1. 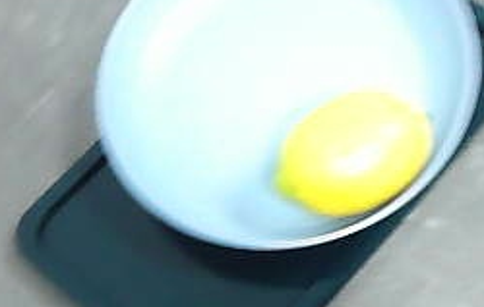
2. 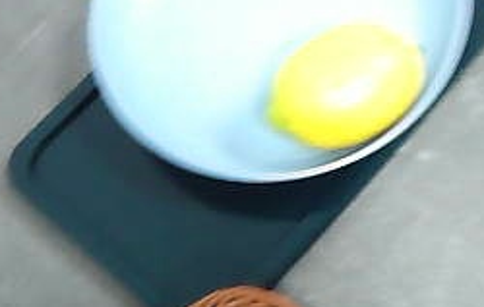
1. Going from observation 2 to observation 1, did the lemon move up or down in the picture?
Down
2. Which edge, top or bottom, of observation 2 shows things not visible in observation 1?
Bottom
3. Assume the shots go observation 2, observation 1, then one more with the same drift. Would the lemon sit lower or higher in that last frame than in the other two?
Lower
